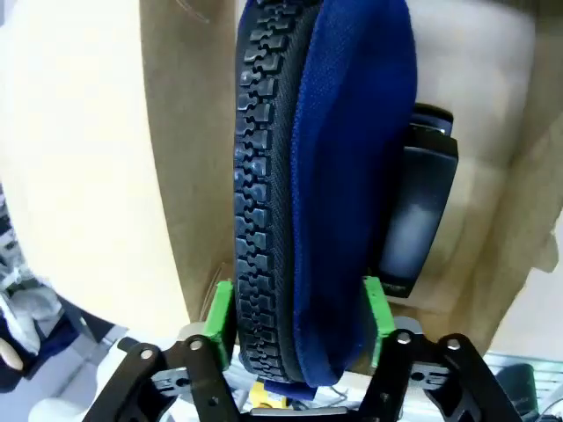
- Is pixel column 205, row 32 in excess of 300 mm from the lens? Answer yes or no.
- No.
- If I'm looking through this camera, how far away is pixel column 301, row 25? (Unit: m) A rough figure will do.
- Maybe 0.07 m.
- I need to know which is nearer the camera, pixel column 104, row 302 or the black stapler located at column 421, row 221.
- That's the black stapler located at column 421, row 221.
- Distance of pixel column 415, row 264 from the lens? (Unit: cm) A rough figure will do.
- Estimated at 17 cm.
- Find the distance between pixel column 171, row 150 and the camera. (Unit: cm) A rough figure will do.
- Somewhere near 15 cm.
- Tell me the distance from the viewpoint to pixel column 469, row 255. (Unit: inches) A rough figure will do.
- 8 in or so.
